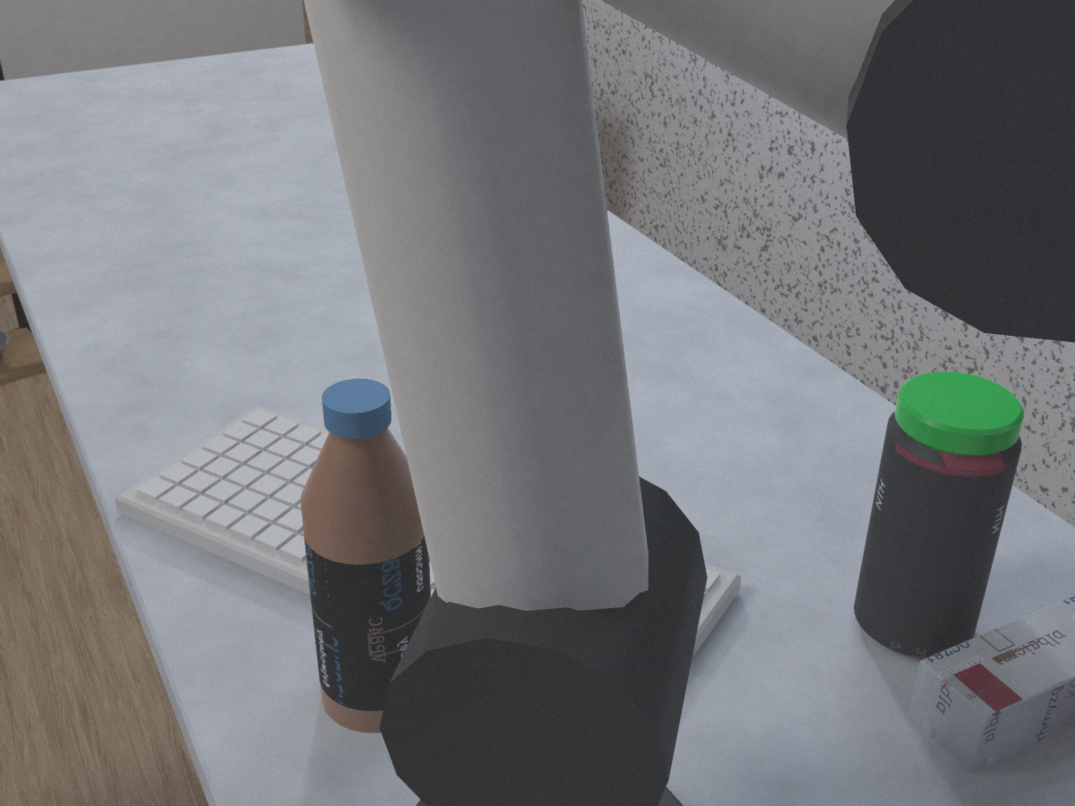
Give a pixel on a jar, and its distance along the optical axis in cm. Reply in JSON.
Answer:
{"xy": [937, 511], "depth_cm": 61.0}

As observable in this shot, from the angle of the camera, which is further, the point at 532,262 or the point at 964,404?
the point at 964,404

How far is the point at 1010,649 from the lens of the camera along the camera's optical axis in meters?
0.615

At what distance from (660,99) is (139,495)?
938 millimetres

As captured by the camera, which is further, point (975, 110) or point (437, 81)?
point (437, 81)

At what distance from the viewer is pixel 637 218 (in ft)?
5.294

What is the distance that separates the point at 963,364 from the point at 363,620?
75.7 cm

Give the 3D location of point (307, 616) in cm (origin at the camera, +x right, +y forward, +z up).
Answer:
(-12.7, 68.8, -11.8)

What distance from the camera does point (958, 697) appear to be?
590 millimetres

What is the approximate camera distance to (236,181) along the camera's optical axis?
1.251m

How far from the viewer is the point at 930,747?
0.610m

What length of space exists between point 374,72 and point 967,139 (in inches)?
5.78

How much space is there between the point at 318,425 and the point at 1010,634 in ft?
1.524

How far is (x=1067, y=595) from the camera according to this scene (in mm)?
711

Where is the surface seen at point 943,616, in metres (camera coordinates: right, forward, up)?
(0.210, 0.642, -0.110)

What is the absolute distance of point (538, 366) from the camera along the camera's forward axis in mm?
358

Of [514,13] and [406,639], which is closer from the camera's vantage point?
[514,13]

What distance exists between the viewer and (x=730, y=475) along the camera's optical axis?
2.661 feet
